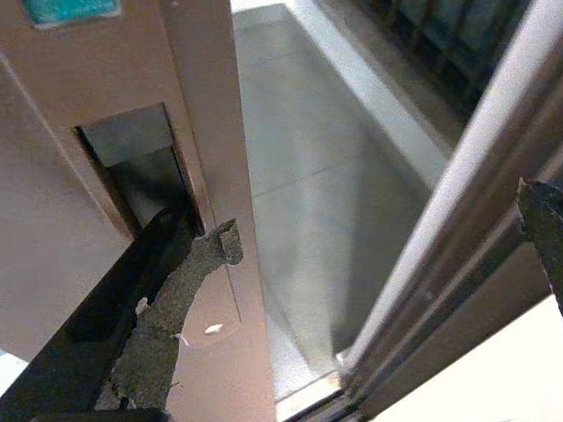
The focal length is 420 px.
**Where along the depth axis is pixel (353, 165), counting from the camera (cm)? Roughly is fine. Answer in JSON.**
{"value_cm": 117}

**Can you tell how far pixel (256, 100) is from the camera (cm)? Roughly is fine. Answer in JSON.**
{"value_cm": 127}

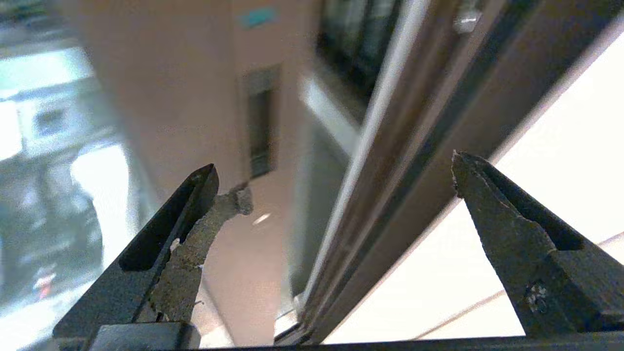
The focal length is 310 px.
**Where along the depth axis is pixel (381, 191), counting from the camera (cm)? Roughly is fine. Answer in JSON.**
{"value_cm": 38}

